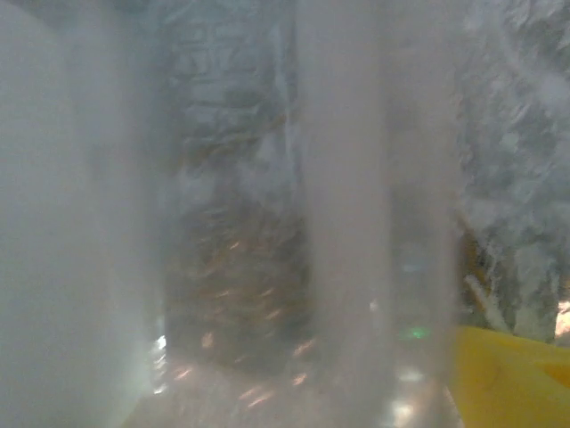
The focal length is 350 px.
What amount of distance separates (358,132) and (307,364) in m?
0.069

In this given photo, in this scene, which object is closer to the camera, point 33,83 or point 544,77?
point 544,77

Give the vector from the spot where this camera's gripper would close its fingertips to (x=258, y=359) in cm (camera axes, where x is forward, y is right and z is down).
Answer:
(1.5, -1.0, 1.0)

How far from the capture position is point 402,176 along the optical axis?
0.086 meters

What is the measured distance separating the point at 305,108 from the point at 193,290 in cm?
6.5

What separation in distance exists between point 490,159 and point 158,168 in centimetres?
8.9

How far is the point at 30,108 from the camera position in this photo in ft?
0.353

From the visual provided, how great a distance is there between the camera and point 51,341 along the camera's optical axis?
124 millimetres

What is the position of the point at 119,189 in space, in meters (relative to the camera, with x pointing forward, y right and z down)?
(0.108, -0.052, -0.008)

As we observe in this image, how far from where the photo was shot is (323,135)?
89mm

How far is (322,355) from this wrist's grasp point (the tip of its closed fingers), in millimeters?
15

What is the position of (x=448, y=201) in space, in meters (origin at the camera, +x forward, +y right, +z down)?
(0.084, 0.039, -0.003)

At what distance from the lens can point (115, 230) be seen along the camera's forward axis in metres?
0.112

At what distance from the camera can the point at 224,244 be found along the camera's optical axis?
0.338ft

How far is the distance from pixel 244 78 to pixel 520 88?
0.065 metres

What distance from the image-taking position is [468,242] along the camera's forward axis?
3.34 inches

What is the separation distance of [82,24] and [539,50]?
4.63 inches

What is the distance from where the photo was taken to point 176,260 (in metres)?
0.109

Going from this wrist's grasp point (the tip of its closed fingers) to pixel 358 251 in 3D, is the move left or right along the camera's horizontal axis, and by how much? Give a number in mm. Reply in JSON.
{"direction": "right", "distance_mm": 18}

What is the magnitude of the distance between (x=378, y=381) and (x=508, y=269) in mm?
47

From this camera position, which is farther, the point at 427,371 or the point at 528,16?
the point at 427,371

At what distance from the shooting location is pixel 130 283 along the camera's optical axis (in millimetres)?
116

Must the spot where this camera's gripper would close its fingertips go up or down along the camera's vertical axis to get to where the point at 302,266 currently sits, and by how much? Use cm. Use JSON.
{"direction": "up", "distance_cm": 2.1}

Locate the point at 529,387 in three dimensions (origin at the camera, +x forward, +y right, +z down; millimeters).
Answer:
(63, 44, 32)

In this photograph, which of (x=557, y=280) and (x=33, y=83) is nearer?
(x=557, y=280)
